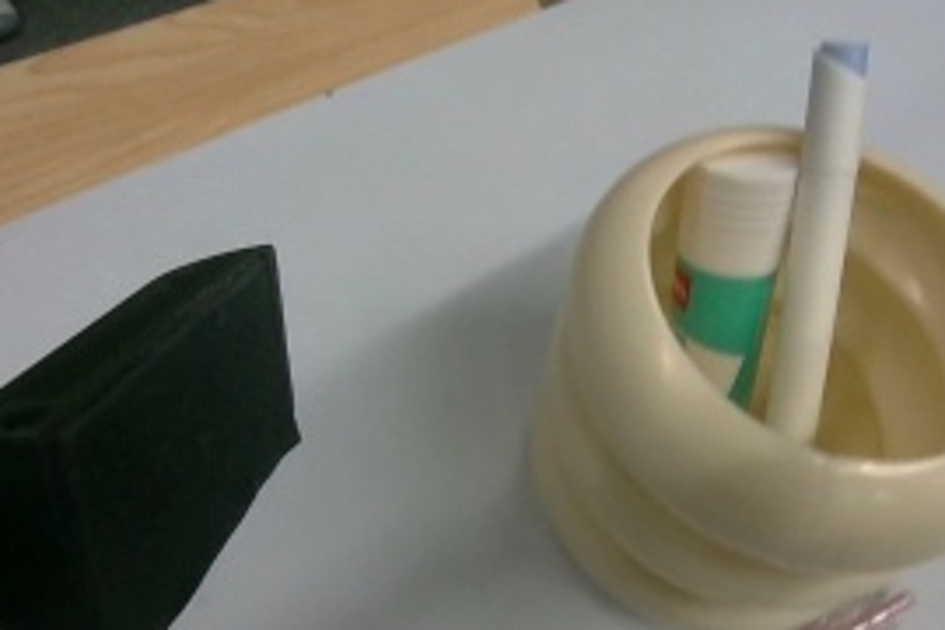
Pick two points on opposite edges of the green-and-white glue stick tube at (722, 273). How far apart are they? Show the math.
Physical size ~ 2.3 cm
Opposite edges: (676, 266), (773, 282)
Size in pixels = sqrt((773 - 676)**2 + (282 - 266)**2) = 98 px
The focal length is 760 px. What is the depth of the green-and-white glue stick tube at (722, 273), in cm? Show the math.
Depth = focal length * physical size / size in pixels = 760 * 2.3 / 98 = 17.8 cm
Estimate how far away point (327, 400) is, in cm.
22.1
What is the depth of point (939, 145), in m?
0.34
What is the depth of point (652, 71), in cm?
33.4
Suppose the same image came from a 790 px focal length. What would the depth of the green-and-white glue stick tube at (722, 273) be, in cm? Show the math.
Depth = focal length * physical size / size in pixels = 790 * 2.3 / 98 = 18.5 cm
